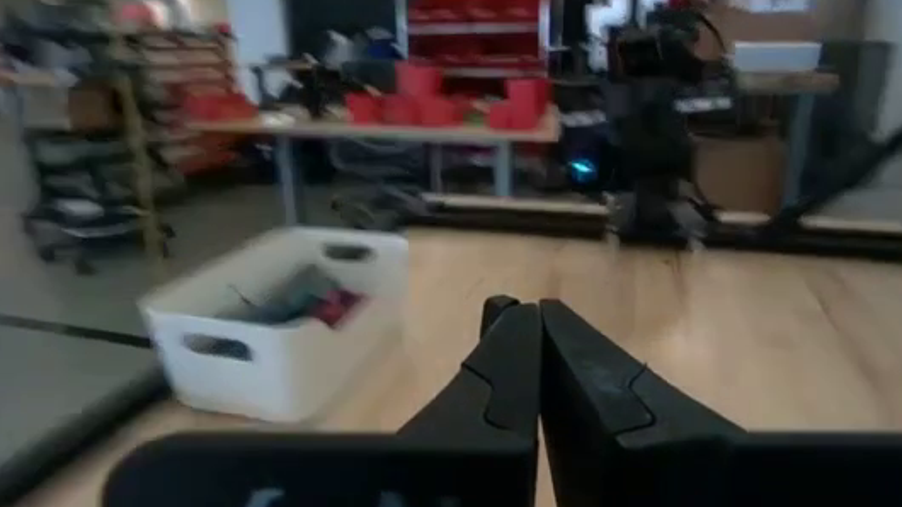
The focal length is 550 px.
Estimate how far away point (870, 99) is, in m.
2.486
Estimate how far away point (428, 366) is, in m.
0.469
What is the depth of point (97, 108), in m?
2.995
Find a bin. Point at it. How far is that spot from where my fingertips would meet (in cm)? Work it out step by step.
Where the fingertips would meet: pixel (545, 331), depth ≈ 11.0 cm
Bin: pixel (276, 346), depth ≈ 37.2 cm
Forward = object depth − fingertip depth = 37.2 − 11.0 = 26.2 cm
Right of the fingertips ≈ -15.7 cm
Down from the fingertips ≈ 5.6 cm
Straight-line distance = √(forward² + right² + down²) = √(26.2² + (-15.7)² + 5.6²) = 31.1 cm
